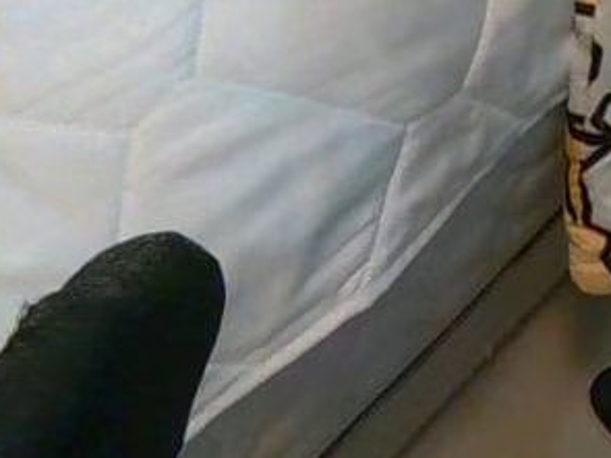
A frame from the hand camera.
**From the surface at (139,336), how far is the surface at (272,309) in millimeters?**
About 267 mm.

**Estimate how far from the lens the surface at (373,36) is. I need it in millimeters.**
About 336 mm.

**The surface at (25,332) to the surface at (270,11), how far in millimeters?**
About 266 mm.

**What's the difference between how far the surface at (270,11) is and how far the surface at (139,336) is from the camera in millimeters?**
About 248 mm.

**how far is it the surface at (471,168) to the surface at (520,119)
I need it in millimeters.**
About 37 mm.

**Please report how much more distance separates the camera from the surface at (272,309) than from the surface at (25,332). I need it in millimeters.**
About 267 mm.

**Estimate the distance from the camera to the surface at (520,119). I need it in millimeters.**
About 397 mm.

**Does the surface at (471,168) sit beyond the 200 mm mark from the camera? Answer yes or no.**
Yes.

